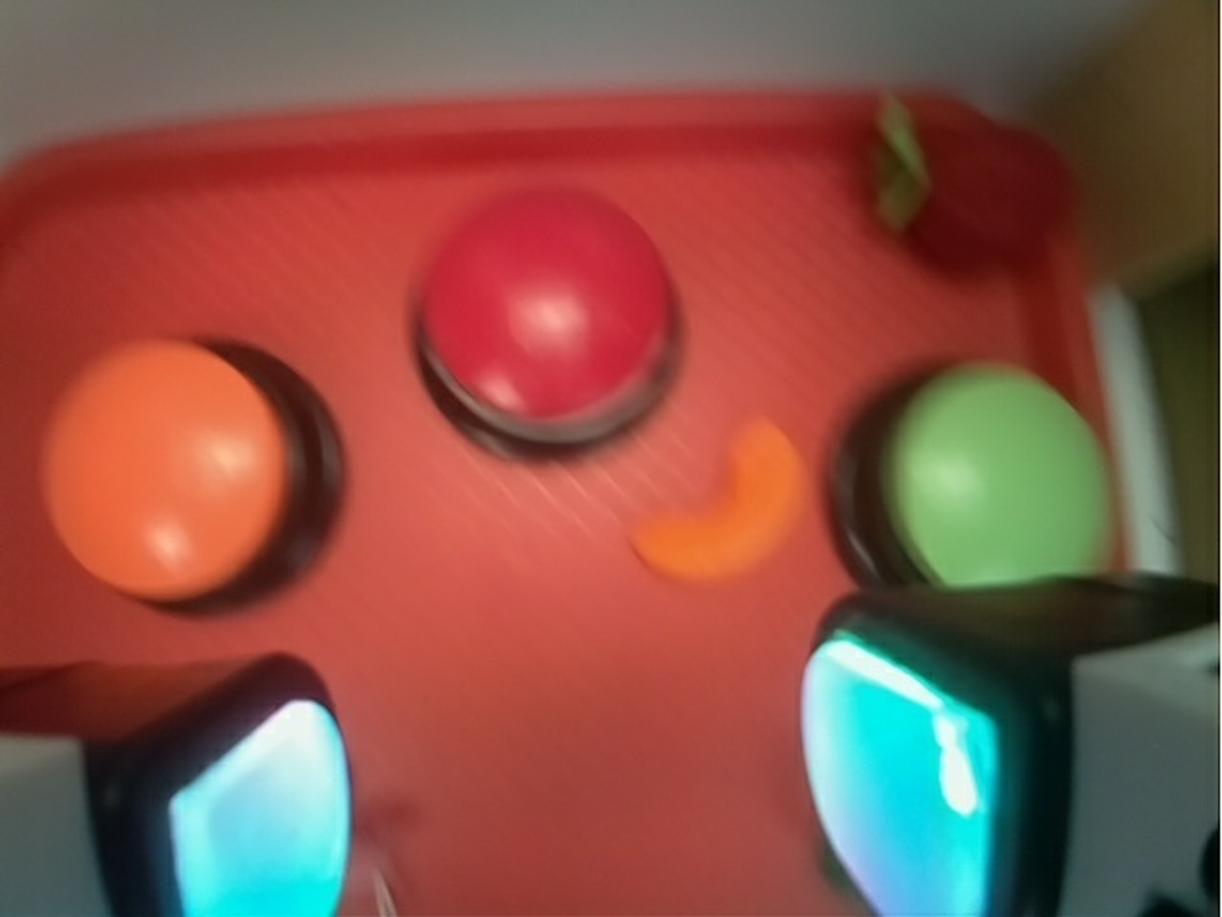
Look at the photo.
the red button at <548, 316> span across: 7 centimetres
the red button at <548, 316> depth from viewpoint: 17 centimetres
